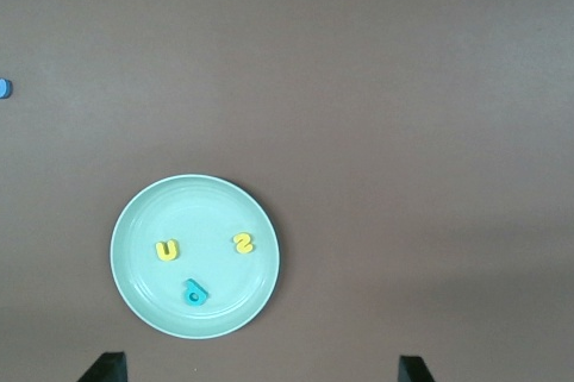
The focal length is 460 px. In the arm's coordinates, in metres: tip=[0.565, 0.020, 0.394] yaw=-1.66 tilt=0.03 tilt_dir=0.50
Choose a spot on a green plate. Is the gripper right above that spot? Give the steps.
Green plate: at (137, 223)
Going straight down, the gripper lands at: (290, 216)
Gap right in the picture ≈ -0.181 m
Gap up in the picture ≈ -0.004 m
Picture right, in the arm's axes = (cos(yaw), sin(yaw)) = (cos(-1.66), sin(-1.66)) = (-0.089, -0.996)
Picture up, in the arm's axes = (-sin(yaw), cos(yaw)) = (0.996, -0.089)
Move = gap right * picture right + gap up * picture up = -0.181 * (-0.089, -0.996) + (-0.004) * (0.996, -0.089) = (0.012, 0.181) m
Target = tip + move = (0.565, 0.020) + (0.012, 0.181) = (0.577, 0.201) m
Length of the move = sqrt(0.012^2 + 0.181^2) = 0.181 m
Lined up (within 0.02 m)? 0.181 >= 0.02, so no
